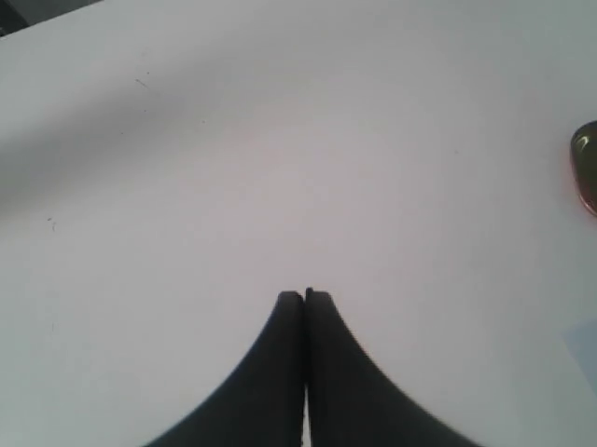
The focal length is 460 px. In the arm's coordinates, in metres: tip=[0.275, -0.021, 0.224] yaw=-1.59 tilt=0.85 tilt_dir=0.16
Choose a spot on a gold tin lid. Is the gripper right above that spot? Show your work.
Gold tin lid: pixel (589, 167)
Where the gripper would land: (362, 395)
Offset right in the image ≈ 0.175 m
Offset up in the image ≈ 0.152 m
Image right, in the arm's axes = (cos(yaw), sin(yaw)) = (cos(-1.59), sin(-1.59)) = (-0.019, -1.000)
Image up, in the arm's axes = (-sin(yaw), cos(yaw)) = (1.000, -0.019)
Move = offset right · image right + offset up · image up = 0.175 · (-0.019, -1.000) + 0.152 · (1.000, -0.019) = (0.149, -0.178) m
New position = tip + move = (0.275, -0.021) + (0.149, -0.178) = (0.424, -0.199) m
Length of the move = √(0.149² + (-0.178)²) = 0.232 m
Lined up (within 0.02 m)? 0.232 ≥ 0.02, so no
